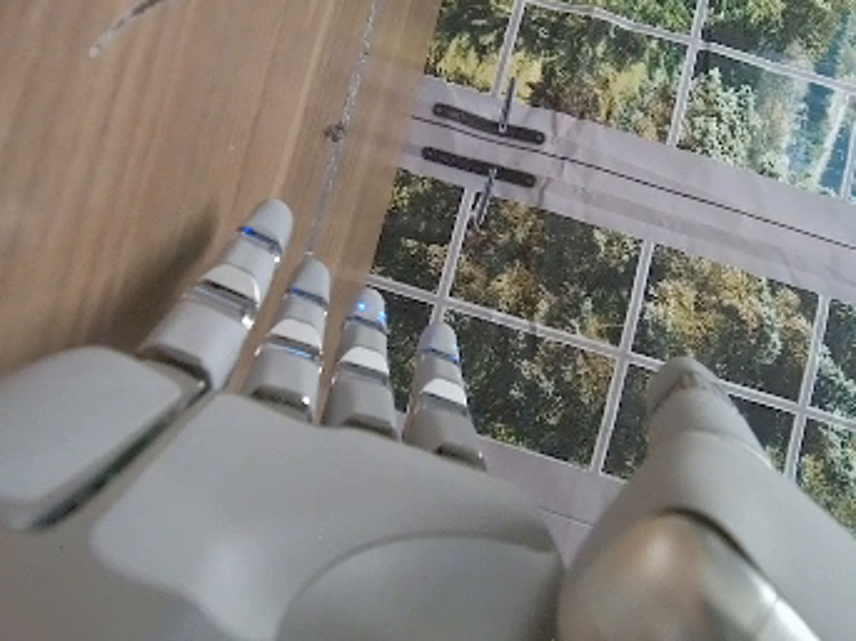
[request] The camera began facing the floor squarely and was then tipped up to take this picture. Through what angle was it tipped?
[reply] 89°
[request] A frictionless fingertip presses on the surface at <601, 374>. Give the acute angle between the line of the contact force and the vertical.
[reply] 88°
